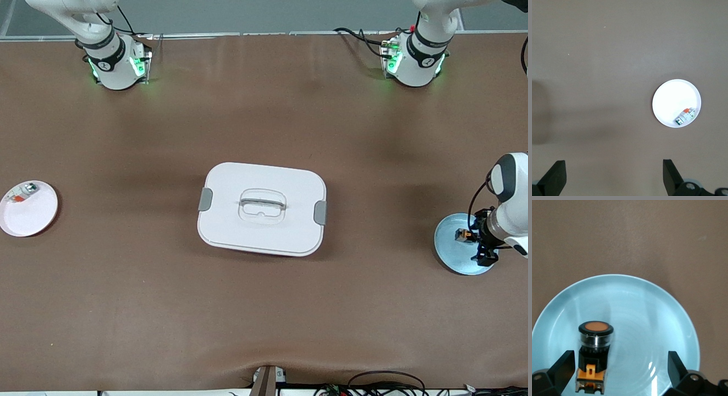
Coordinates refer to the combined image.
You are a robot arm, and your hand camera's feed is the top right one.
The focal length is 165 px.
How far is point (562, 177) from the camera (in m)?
0.14
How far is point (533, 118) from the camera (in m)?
0.64
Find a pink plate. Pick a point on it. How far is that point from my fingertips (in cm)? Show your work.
Where the fingertips would meet: pixel (614, 162), depth ~ 16.4 cm
Pink plate: pixel (671, 100), depth ~ 63.2 cm
Ahead = object depth - fingertip depth = 63.2 - 16.4 = 46.8 cm
Right of the fingertips ~ 18.9 cm
Down from the fingertips ~ -7.0 cm
Total distance = sqrt(ahead**2 + right**2 + down**2) = sqrt(46.8**2 + 18.9**2 + (-7.0)**2) = 51.0 cm
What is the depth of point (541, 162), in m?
0.67
